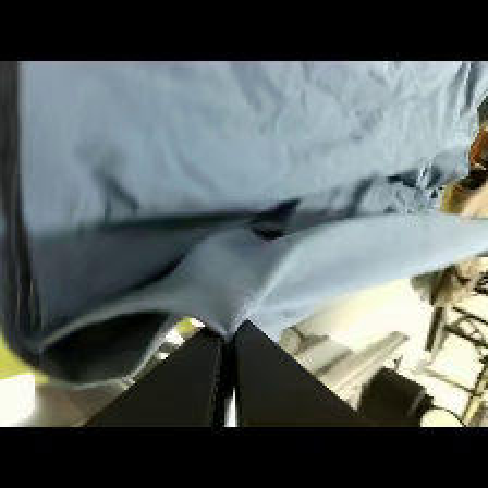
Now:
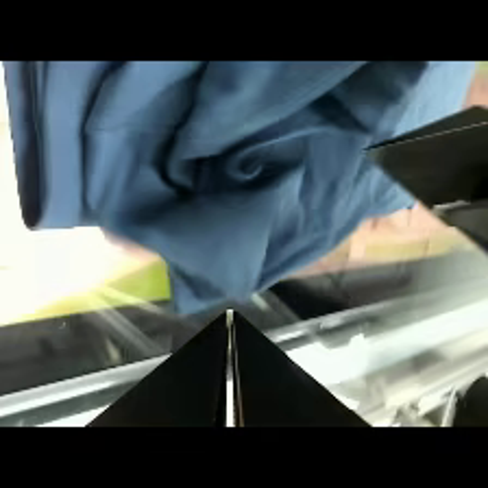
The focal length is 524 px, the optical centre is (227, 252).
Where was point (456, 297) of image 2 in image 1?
[366, 307]
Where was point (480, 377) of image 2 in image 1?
[377, 371]
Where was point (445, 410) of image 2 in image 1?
[350, 401]
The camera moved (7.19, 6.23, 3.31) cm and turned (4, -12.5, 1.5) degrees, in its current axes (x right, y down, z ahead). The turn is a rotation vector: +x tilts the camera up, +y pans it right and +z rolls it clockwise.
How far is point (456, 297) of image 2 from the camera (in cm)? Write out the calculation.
Match in image 1: (366, 307)
Lens distortion: small
Corrected for the turn = (366, 307) rotated by (-4, 12.5, -1.5) degrees = (502, 345)
Disparity in y = 345 - 297 = 48 px
Pixels from centre = 345 - 252 = 93 px
Depth = (focal length * move down - pixels from centre * move ahead) / disparity = (524 * 6.23 - 93 * 3.31) / 48 = (3264.52 - 307.83) / 48 = 2956.69 / 48 = 61.6 cm
